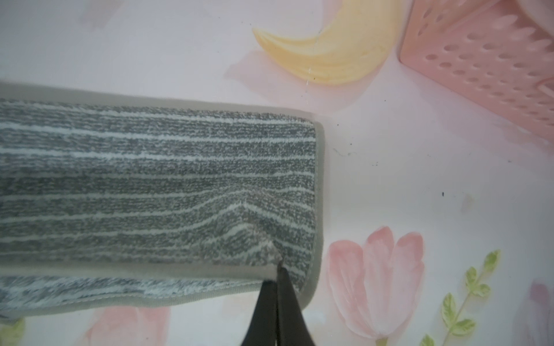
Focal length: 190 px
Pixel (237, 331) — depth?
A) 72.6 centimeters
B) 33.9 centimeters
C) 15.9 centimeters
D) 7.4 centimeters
C
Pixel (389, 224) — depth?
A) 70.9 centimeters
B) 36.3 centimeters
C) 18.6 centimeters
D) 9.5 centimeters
C
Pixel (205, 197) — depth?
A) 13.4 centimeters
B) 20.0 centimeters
A
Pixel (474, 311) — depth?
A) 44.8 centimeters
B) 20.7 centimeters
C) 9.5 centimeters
B
